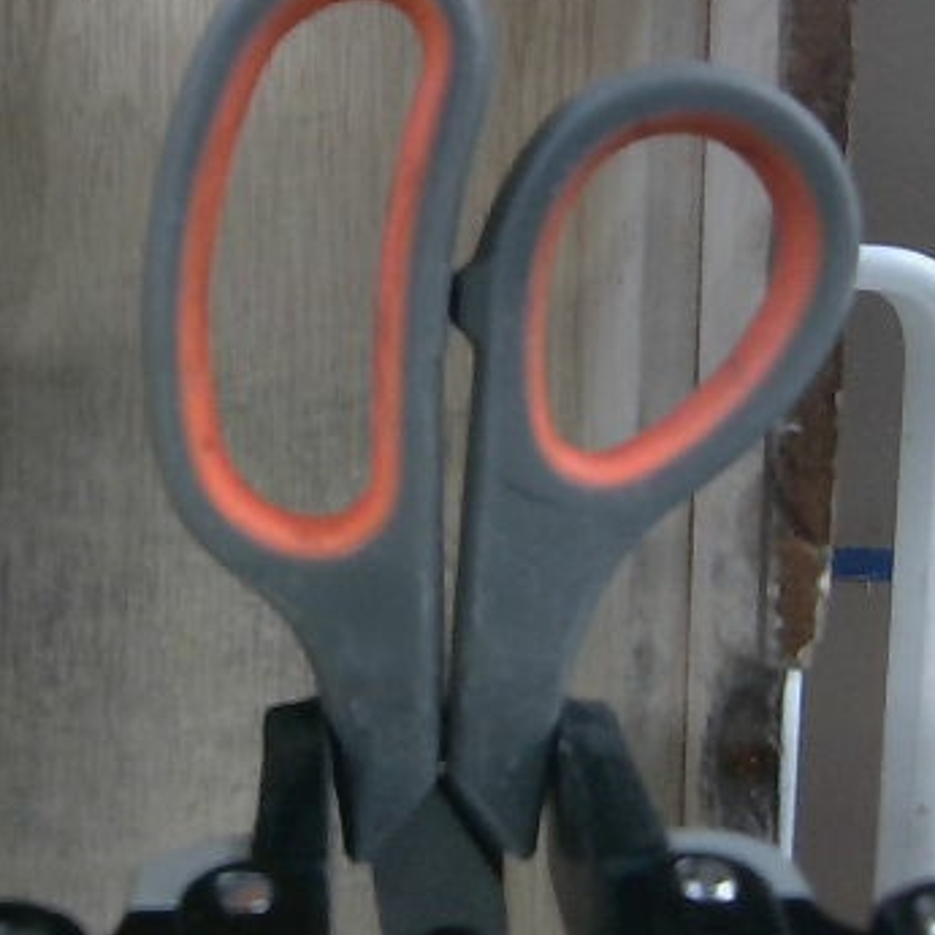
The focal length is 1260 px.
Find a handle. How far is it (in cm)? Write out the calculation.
Location: (353, 573)
Edge pixels: (151, 374), (440, 396)
Span in pixels = sqrt((440 - 151)**2 + (396 - 374)**2) = 290 px
Actual span ~ 3.4 cm
Distance = focal length * actual span / span in pixels = 1260 * 3.4 / 290 = 14.8 cm
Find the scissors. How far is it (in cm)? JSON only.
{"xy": [437, 746], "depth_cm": 14.8}
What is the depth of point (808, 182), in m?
0.14
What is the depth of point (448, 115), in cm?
14.4
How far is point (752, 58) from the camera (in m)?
0.18
